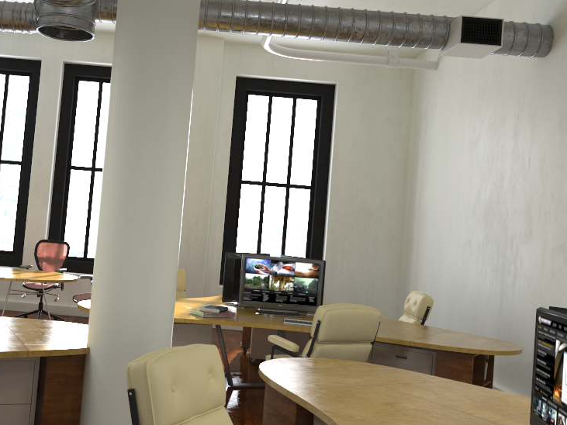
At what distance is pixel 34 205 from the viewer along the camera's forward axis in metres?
10.2

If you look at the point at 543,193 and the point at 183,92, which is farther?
the point at 543,193

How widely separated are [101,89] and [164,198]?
7.30 meters

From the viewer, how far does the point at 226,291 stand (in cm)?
694

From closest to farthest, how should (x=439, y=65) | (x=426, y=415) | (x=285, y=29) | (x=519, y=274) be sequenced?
1. (x=426, y=415)
2. (x=285, y=29)
3. (x=519, y=274)
4. (x=439, y=65)

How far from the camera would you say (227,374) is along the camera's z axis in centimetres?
670

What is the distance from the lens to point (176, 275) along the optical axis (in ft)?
13.7

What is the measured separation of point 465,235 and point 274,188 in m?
10.5

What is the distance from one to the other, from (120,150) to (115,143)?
0.06 metres

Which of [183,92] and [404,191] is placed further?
[404,191]

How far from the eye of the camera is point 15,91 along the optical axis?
15.8m

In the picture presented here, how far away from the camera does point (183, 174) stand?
13.7 feet

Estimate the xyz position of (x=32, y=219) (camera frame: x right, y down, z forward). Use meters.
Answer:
(-3.86, 0.11, 10.21)

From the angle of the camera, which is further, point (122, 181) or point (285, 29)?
point (285, 29)

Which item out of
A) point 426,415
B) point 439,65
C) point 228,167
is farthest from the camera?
point 228,167

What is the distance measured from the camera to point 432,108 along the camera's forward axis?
1016 centimetres

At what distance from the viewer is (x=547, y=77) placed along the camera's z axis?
708cm

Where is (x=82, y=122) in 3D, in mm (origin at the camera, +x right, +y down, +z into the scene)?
(-5005, -2259, 16633)

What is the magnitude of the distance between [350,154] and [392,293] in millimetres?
2230

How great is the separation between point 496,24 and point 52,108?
657cm

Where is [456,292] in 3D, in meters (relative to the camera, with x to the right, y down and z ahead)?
(2.07, 0.97, 8.84)

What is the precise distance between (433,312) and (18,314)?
19.2 feet

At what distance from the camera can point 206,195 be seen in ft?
34.0
